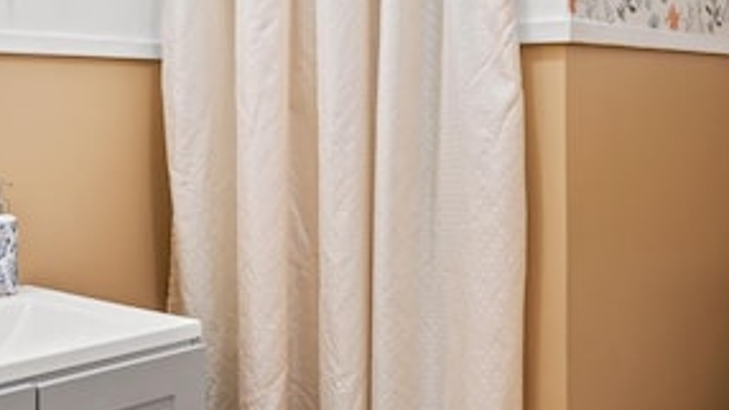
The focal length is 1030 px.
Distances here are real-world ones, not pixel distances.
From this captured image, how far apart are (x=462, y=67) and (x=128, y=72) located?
2.43ft

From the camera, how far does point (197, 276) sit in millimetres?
2050

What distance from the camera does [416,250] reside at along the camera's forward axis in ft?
6.00

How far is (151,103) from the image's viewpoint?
2.12 m

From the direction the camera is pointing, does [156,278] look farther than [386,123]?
Yes

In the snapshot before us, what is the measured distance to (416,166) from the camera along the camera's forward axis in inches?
71.4

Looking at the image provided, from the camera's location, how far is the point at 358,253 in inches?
72.4

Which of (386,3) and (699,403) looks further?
(699,403)

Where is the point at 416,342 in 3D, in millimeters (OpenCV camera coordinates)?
(90, 239, 1848)

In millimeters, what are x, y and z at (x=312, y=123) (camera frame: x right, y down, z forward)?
(-101, -157, 1968)

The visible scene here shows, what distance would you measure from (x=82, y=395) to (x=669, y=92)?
4.08 feet

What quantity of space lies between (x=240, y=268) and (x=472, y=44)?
2.02 ft

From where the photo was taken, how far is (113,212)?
2066 mm

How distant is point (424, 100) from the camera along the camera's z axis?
71.3 inches

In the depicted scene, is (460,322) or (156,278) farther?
(156,278)

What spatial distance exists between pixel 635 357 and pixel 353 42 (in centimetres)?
78

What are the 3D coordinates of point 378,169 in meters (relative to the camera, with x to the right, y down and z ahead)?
(0.02, -0.06, 1.80)

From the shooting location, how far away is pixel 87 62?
6.55 feet

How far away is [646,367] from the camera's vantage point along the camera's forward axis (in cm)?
199

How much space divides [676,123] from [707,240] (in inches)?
11.2

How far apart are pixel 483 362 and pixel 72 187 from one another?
855mm
